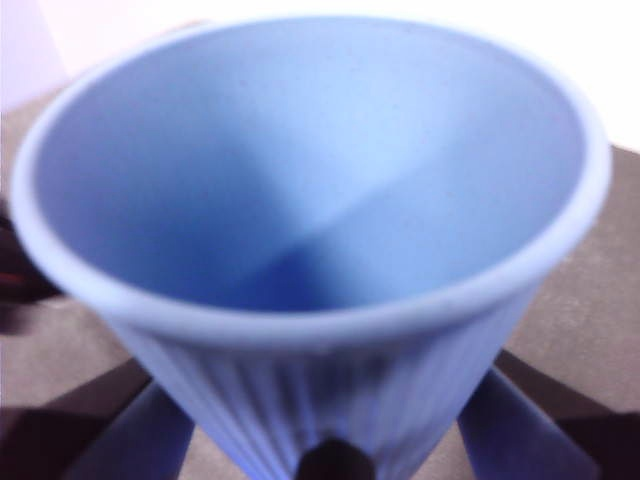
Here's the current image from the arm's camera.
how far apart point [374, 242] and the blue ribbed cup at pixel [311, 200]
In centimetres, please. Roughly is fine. 2 cm
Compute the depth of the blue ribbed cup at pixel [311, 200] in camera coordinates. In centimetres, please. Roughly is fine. 12 cm
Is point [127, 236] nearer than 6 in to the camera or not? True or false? true
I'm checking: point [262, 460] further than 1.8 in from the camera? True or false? true
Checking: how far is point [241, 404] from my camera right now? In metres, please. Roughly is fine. 0.06 m
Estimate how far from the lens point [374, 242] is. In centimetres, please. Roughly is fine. 12 cm
